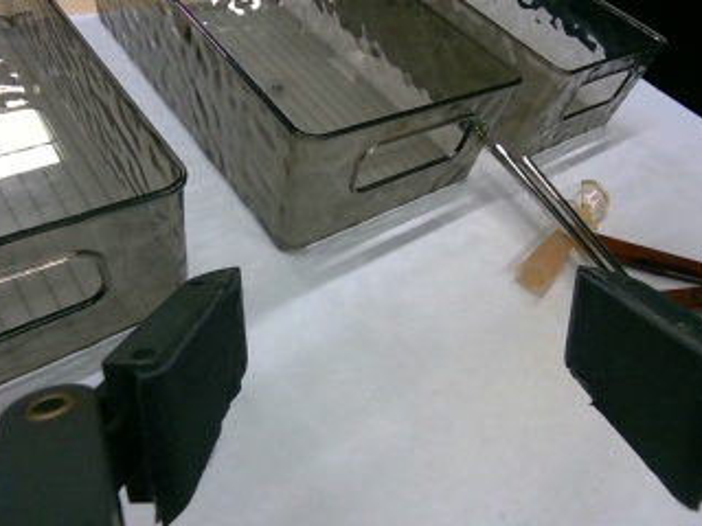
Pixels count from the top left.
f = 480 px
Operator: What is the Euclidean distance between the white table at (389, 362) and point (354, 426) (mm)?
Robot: 36 mm
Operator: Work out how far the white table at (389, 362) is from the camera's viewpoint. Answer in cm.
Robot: 22.5 cm
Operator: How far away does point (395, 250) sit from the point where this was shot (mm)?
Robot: 270 mm
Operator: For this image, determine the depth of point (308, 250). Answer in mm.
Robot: 256 mm
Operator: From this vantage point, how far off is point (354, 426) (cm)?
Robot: 20.2 cm
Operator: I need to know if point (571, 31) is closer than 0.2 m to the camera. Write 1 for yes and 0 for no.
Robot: 0
